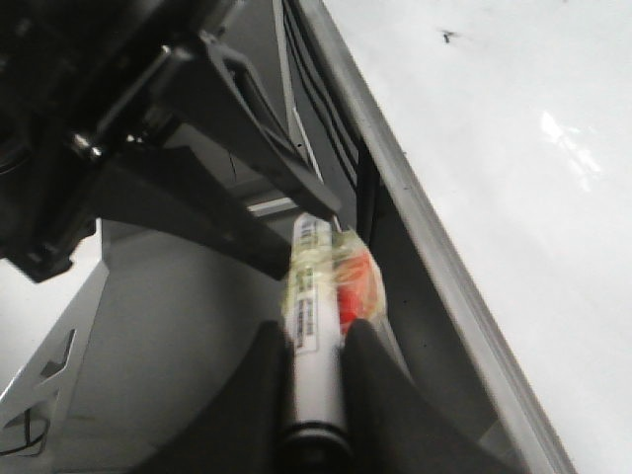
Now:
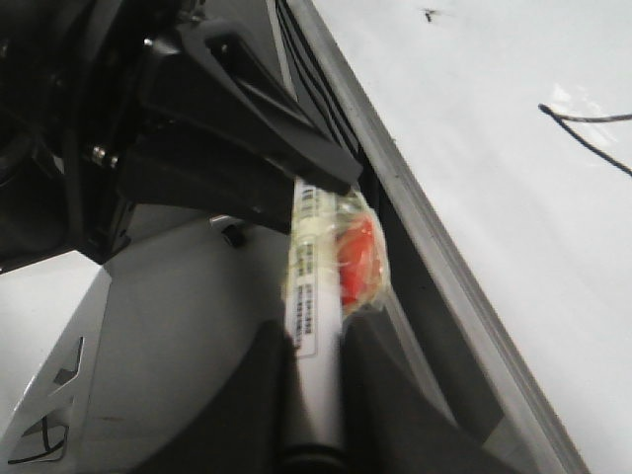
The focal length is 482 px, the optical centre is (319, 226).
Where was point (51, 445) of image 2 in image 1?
[31, 439]
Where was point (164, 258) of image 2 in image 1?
[151, 258]
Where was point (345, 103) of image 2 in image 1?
[357, 115]
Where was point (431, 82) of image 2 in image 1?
[444, 100]
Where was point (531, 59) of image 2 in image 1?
[546, 85]
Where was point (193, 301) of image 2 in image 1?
[177, 304]
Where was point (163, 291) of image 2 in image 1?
[148, 292]
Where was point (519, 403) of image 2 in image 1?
[518, 415]
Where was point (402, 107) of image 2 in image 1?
[414, 122]
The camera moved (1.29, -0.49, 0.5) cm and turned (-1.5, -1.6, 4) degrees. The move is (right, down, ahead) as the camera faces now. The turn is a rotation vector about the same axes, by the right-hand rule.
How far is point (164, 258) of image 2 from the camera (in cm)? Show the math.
Match in image 1: (151, 258)
Lens distortion: small
Without the rotation = (151, 258) rotated by (1.5, 1.6, -4) degrees = (168, 256)
Disparity in x = 168 - 164 = 4 px, too small to triangulate
Estimated depth ≈ 146.5 cm
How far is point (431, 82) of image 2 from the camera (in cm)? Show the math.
Match in image 1: (444, 100)
Lens distortion: small
Without the rotation = (444, 100) rotated by (1.5, 1.6, -4) degrees = (450, 76)
Disparity in x = 450 - 431 = 19 px
Pixels from centre = 450 - 319 = 131 px
Depth = (focal length × move right - pixels from centre × move ahead) / disparity = (482 × 1.29 - 131 × 0.5) / 19 = (621.78 - 65.5) / 19 = 556.28 / 19 = 29.3 cm
